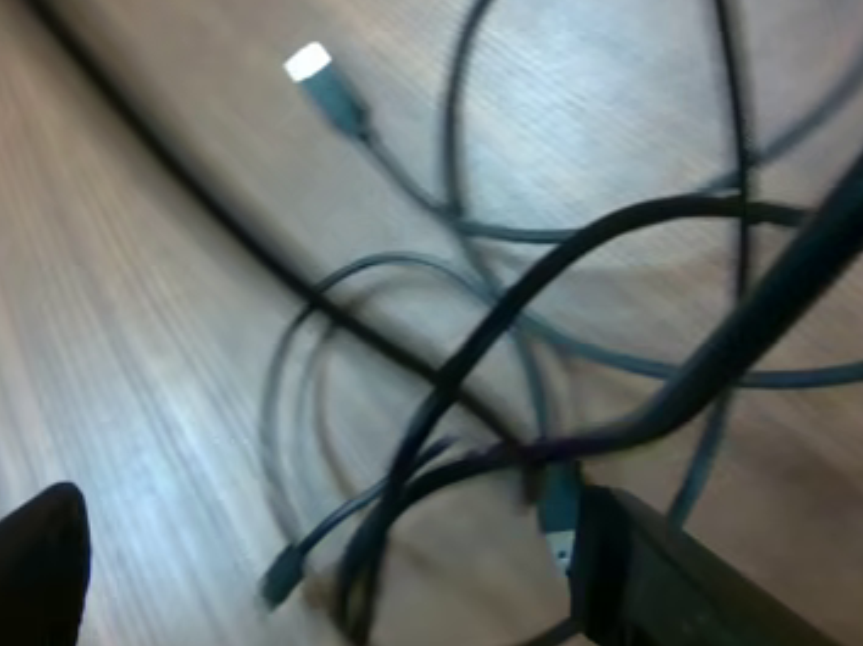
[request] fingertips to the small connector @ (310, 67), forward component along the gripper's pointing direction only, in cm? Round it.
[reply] About 23 cm.
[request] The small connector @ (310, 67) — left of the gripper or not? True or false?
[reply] True.
